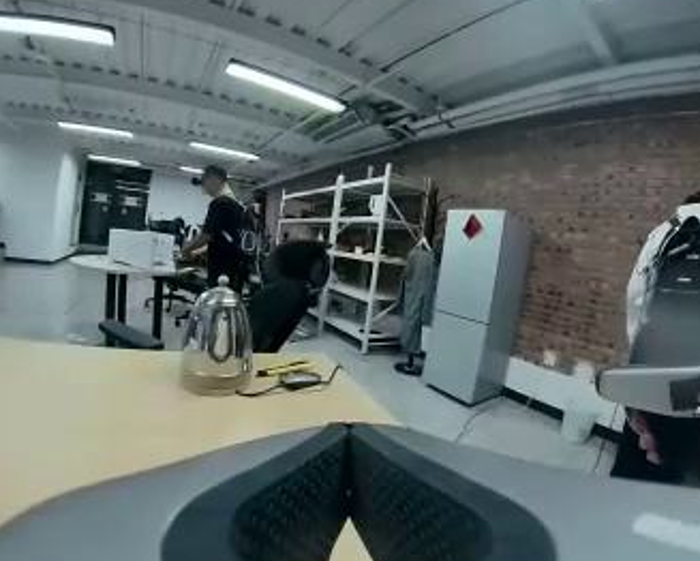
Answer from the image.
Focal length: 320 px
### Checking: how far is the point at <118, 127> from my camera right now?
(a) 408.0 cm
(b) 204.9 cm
a

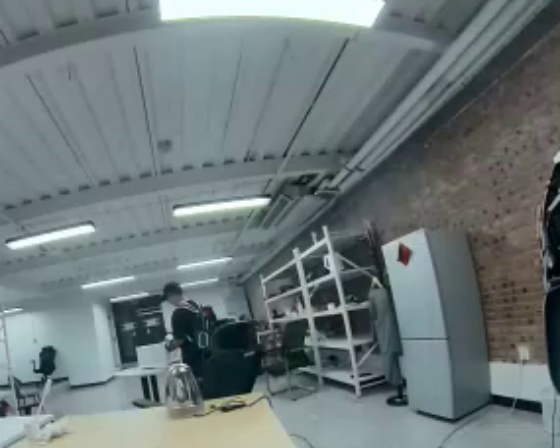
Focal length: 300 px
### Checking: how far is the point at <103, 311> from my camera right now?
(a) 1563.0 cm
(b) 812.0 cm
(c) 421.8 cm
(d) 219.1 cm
c

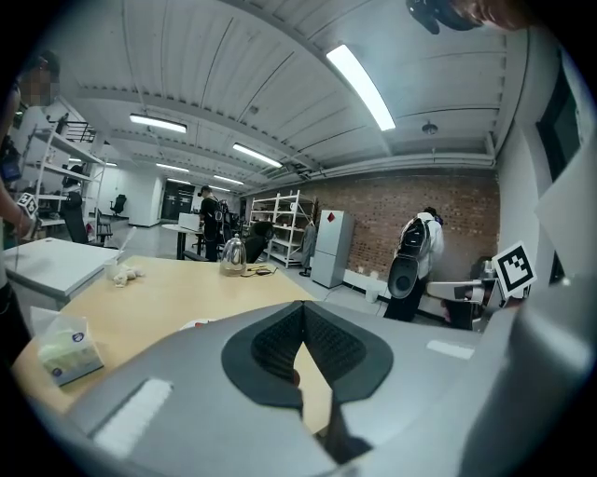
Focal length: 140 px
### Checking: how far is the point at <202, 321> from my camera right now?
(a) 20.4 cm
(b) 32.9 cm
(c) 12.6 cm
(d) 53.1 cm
b

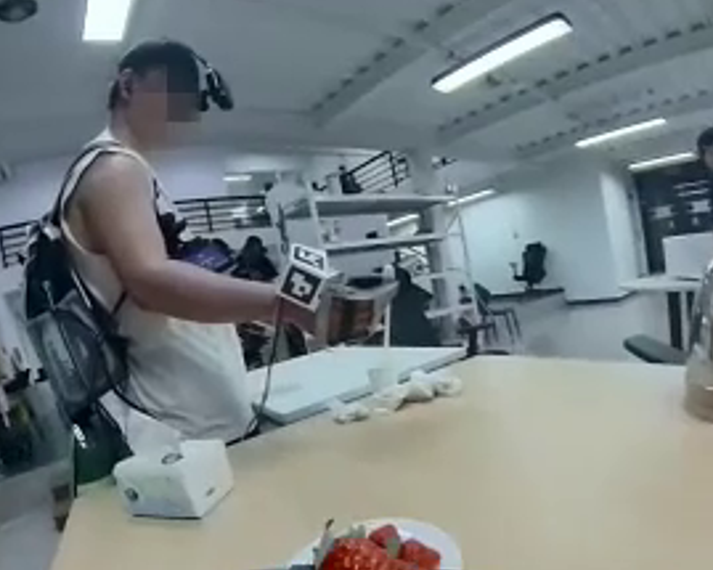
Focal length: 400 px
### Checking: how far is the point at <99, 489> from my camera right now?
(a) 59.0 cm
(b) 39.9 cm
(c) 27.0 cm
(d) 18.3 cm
a

